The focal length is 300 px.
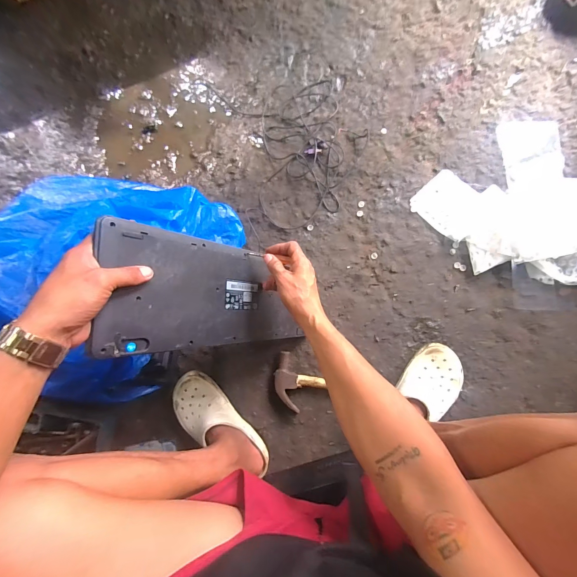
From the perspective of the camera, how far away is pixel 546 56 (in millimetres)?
722

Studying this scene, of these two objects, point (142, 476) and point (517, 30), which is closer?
point (142, 476)

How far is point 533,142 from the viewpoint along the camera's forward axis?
27.37 inches

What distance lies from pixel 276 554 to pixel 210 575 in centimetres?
6.9

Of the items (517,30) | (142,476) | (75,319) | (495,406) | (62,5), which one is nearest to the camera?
(75,319)

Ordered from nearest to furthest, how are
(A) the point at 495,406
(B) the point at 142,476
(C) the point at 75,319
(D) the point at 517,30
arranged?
(C) the point at 75,319 < (B) the point at 142,476 < (A) the point at 495,406 < (D) the point at 517,30

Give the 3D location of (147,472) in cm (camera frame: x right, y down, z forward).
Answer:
(-19.9, 26.0, 43.0)

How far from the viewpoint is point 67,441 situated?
0.701 metres

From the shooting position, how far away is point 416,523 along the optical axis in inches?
11.20

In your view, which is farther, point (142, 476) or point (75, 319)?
point (142, 476)

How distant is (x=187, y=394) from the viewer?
2.183 feet

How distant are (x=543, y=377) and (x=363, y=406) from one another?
1.720 feet

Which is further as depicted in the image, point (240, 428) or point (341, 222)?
point (341, 222)

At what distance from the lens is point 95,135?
2.703 ft

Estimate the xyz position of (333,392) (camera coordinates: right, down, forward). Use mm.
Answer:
(59, 136, 398)

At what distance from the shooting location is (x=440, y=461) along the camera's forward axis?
0.308 meters

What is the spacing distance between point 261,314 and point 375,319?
28.0 centimetres

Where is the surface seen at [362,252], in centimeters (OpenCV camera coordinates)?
(17.3, -8.5, 71.5)

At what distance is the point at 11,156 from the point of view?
83.5 centimetres

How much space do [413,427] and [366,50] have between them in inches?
34.34

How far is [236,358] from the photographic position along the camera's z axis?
2.315 feet

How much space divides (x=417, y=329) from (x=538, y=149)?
0.495m

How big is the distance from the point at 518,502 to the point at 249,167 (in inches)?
30.30
